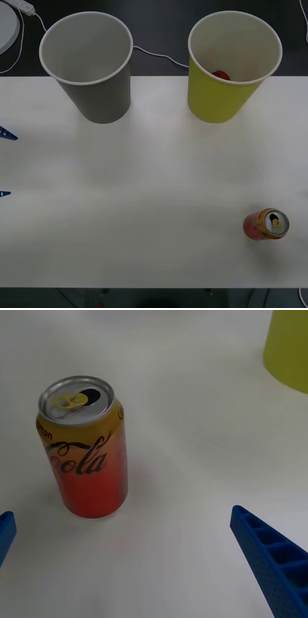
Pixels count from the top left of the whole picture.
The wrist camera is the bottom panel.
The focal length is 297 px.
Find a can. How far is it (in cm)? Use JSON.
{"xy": [84, 448], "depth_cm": 19.9}
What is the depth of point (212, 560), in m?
0.246
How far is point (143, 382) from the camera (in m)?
0.422
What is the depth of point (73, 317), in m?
0.572
